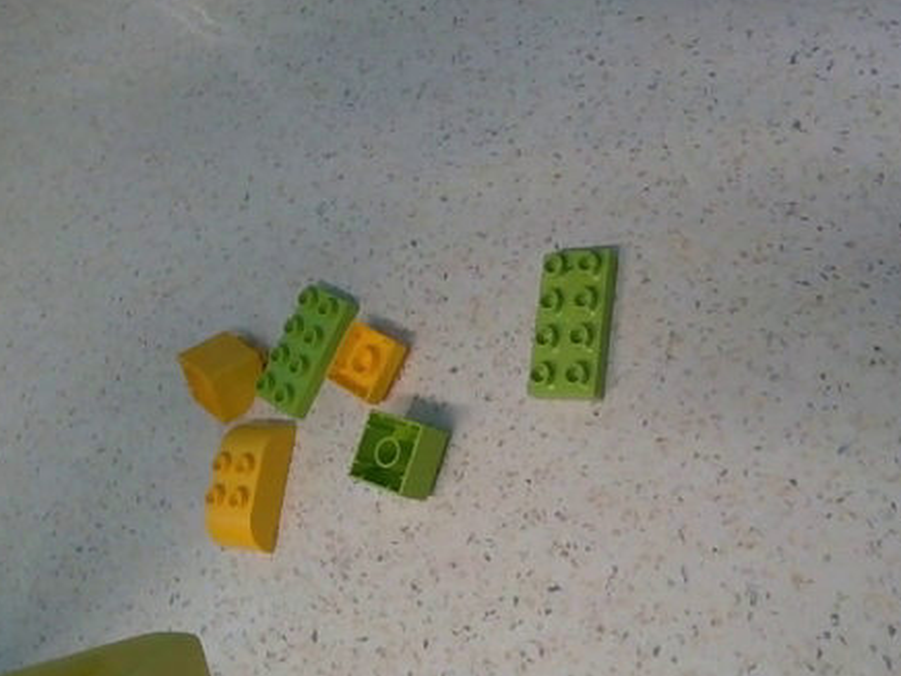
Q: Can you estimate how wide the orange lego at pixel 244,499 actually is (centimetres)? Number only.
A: 3.6
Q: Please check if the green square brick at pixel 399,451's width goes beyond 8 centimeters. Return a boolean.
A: false
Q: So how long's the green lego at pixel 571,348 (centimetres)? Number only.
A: 6.3
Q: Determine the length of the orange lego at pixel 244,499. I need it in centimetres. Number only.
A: 6.1
